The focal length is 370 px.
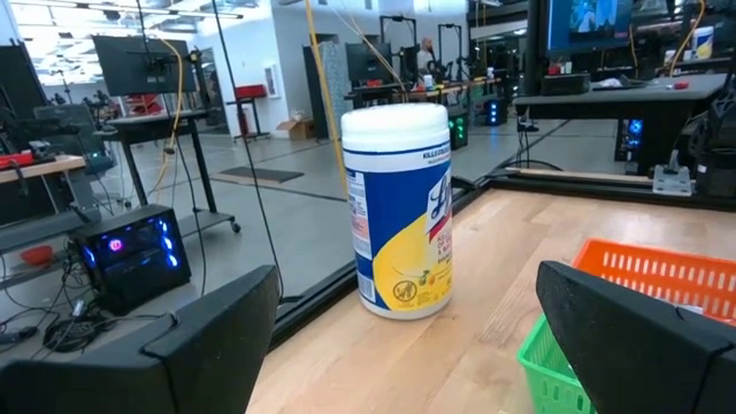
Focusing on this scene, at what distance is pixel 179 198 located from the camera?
309.3 centimetres

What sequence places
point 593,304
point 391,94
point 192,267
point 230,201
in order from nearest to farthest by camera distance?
point 593,304 < point 192,267 < point 230,201 < point 391,94

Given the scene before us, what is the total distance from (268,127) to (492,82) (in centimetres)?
314.5

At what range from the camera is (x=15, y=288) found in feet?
6.616

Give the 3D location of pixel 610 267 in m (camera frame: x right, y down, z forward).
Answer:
(0.255, 0.061, 0.394)

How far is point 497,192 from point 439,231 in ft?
1.477

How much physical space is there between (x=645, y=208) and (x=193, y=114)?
2237 millimetres

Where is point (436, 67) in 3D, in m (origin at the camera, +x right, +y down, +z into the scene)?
(0.790, -1.737, 4.496)

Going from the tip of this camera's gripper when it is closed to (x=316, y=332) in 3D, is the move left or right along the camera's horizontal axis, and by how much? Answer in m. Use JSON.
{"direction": "left", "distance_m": 0.066}

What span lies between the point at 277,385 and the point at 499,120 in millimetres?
4781

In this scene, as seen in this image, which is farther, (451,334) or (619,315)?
(451,334)

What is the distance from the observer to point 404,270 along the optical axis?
0.357m

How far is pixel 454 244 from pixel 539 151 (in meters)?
3.290

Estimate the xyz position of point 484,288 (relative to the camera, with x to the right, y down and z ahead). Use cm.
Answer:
(13.3, 9.0, 43.5)

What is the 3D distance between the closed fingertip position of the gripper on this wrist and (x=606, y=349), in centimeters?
5.2

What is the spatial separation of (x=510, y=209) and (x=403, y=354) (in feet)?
1.328

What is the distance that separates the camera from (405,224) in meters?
0.335

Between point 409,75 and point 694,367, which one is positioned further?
point 409,75

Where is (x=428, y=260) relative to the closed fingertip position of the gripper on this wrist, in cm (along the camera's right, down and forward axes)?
(4.5, 2.9, 24.9)

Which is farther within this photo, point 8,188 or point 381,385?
point 8,188

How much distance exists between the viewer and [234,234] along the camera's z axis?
249.5 cm

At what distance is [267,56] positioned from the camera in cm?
504.0

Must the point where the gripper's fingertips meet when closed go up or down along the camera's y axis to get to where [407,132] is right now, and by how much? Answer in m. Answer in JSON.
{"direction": "up", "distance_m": 0.083}

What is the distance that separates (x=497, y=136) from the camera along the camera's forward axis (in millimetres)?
4251

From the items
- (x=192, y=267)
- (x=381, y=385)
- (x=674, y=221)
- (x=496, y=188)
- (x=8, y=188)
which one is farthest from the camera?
(x=192, y=267)

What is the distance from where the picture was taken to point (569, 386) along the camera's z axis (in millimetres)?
225

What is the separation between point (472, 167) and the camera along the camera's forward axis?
3.144m
